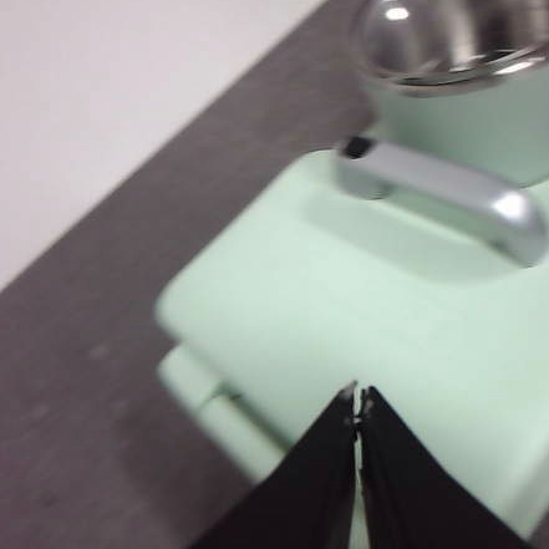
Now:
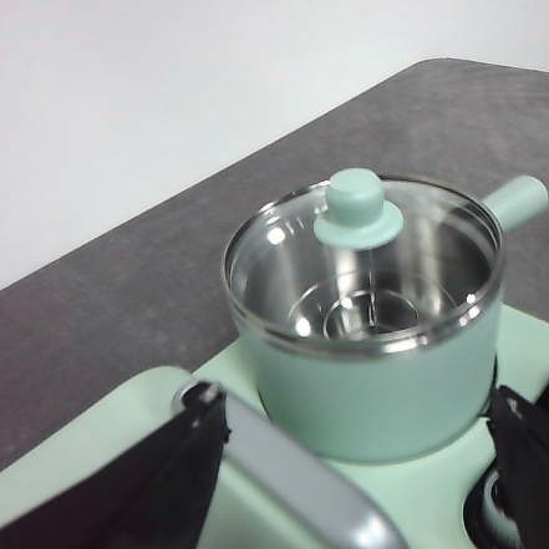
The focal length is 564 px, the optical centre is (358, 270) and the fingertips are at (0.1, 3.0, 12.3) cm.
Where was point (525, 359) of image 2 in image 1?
out of view
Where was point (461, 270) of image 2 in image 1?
out of view
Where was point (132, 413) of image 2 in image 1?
[302, 184]
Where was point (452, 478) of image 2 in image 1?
out of view
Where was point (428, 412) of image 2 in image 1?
out of view
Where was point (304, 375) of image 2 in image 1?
[439, 114]
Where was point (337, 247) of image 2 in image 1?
[449, 1]
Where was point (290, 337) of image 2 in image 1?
[423, 81]
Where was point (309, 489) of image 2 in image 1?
[456, 184]
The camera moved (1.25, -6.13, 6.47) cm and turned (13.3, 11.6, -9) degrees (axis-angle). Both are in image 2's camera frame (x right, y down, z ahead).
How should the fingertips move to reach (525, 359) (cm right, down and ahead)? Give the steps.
Same point in image 1: out of view, so can't triangulate
Estimated depth: about 36.2 cm
Right of the camera = (x - centre x) * depth / focal length = (525 - 358) * 36.2 / 564 = 10.7 cm
Down from the camera = (y - centre y) * depth / focal length = (359 - 270) * 36.2 / 564 = 5.7 cm
Offset = (right, down, depth) - fingertips = (10.7, 5.7, 36.2) - (0.1, 3.0, 12.3) = (10.6, 2.7, 23.9) cm
Would the fingertips close on that exact spot? no
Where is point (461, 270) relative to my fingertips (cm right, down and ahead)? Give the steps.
Same point in image 1: out of view, so can't triangulate
Estimated depth: about 33.5 cm
Right of the camera = (x - centre x) * depth / focal length = (461 - 358) * 33.5 / 564 = 6.1 cm
Down from the camera = (y - centre y) * depth / focal length = (270 - 270) * 33.5 / 564 = 0.0 cm
Offset = (right, down, depth) - fingertips = (6.1, 0.0, 33.5) - (0.1, 3.0, 12.3) = (6.0, -3.0, 21.2) cm
Would the fingertips close on that exact spot? no
